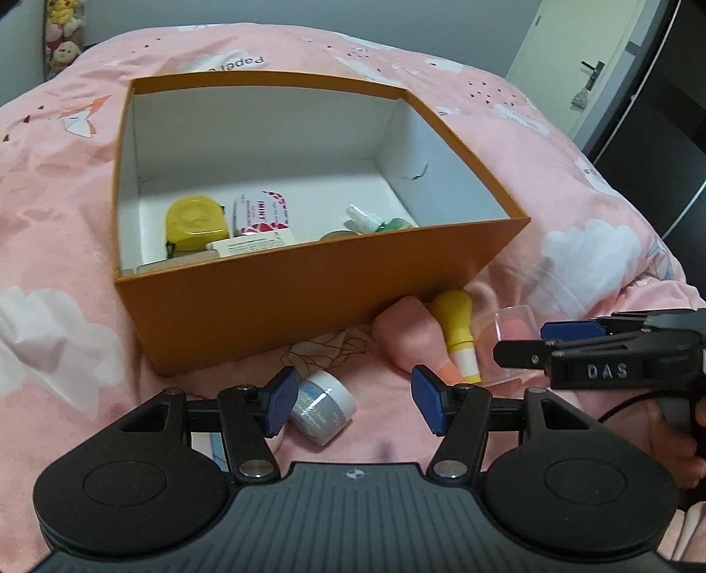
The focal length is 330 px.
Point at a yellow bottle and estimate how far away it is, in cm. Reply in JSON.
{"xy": [459, 335], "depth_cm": 26.4}
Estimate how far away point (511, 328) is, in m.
0.241
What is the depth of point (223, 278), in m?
0.136
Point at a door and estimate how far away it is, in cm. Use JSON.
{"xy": [587, 65], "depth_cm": 137.9}
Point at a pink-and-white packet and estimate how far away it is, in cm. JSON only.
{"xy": [264, 216], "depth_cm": 27.2}
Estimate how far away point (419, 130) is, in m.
0.326
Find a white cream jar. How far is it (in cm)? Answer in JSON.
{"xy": [324, 407], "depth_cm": 18.9}
